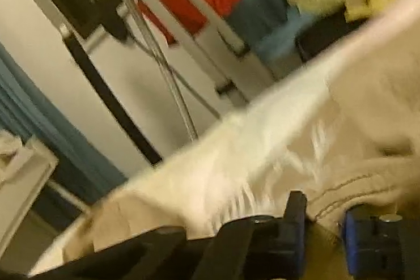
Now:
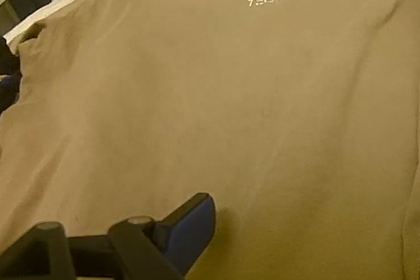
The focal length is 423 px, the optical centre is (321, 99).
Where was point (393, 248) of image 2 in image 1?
out of view
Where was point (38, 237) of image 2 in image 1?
on the gripper
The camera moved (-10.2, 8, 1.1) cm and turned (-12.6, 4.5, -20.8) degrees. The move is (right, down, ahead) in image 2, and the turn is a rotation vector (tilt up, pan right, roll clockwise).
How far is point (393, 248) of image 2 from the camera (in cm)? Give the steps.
Match in image 1: out of view, so can't triangulate
Estimated depth ~ 14.3 cm
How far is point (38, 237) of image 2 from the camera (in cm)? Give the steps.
Match in image 1: it moves with the camera, so can't triangulate
Estimated depth ~ 7.2 cm
